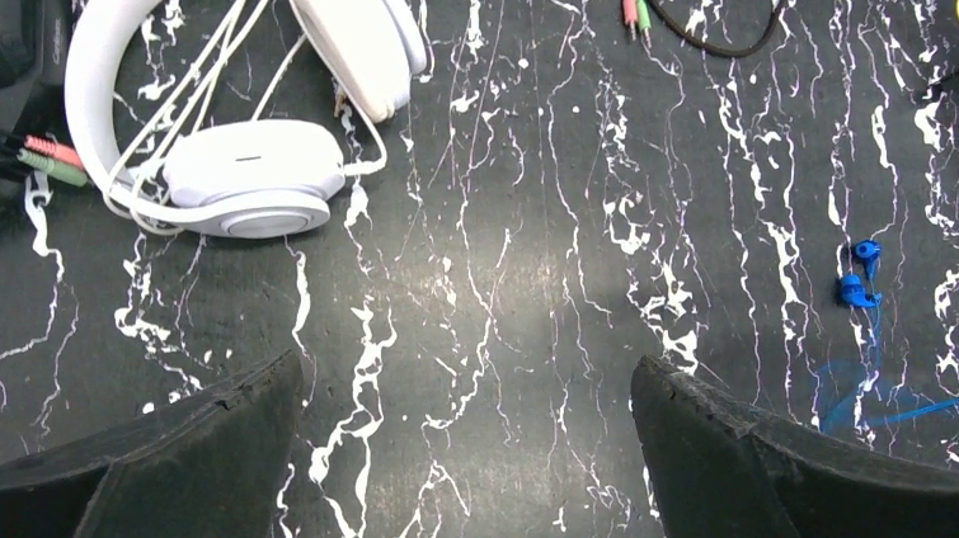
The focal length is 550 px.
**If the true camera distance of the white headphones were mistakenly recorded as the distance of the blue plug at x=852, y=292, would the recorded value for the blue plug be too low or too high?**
too low

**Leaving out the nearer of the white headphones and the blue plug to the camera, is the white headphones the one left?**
no

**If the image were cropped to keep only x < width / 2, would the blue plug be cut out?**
yes

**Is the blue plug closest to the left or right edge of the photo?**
right

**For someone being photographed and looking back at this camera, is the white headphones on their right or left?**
right

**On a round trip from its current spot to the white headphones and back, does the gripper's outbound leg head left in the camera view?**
yes

